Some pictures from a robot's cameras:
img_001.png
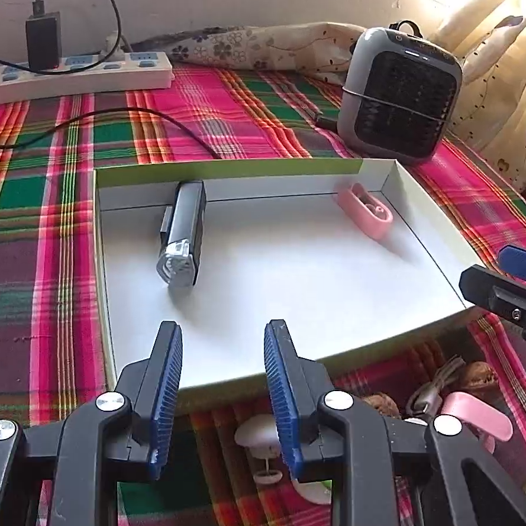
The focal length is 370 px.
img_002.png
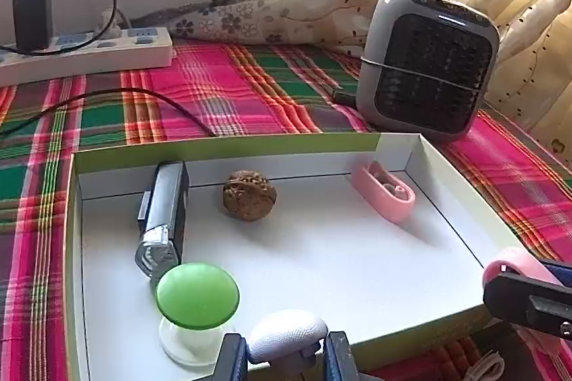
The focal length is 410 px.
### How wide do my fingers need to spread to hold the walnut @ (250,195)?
1.2 in.

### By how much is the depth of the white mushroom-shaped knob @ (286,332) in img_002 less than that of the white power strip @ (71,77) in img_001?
9.5 in.

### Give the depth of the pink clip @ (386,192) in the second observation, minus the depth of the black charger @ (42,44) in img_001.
-3.2 in.

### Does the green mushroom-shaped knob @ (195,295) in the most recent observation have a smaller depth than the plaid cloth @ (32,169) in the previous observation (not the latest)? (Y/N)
Y.

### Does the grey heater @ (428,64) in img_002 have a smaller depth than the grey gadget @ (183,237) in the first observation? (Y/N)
N.

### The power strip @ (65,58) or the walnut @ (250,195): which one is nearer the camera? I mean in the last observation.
The walnut.

